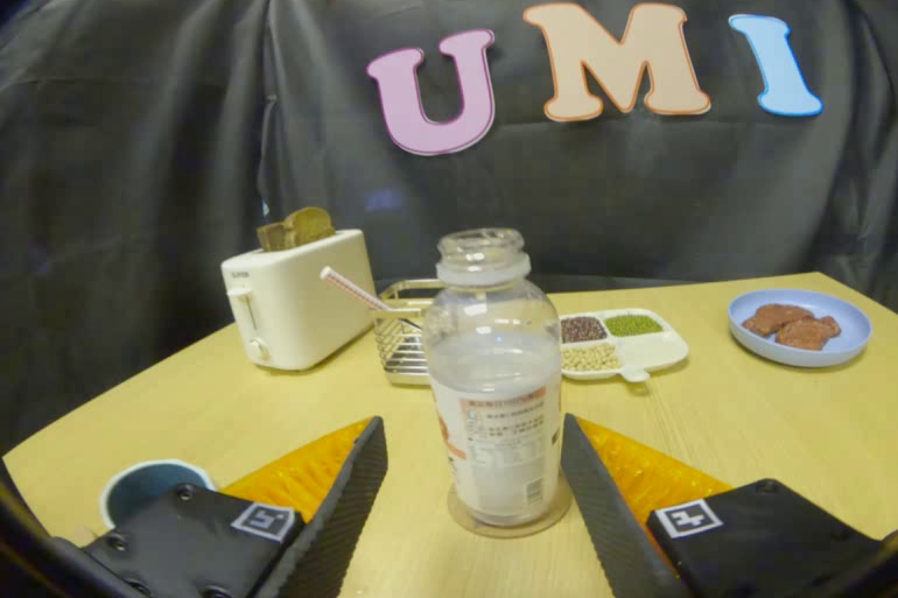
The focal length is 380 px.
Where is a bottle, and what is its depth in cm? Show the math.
Location: (493, 379)
Endpoints: (429, 383), (562, 372)
Span in pixels = √((562 - 429)² + (383 - 372)²) = 133 px
Physical span ≈ 5.4 cm
Distance from the camera = focal length · physical span / span in pixels = 380 · 5.4 / 133 = 15.4 cm
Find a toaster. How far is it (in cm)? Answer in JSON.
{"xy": [299, 300], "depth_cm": 41.0}
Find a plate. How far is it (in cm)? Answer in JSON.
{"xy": [749, 336], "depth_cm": 31.9}
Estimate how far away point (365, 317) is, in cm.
52.5
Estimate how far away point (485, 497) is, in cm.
16.5
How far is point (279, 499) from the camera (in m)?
0.075
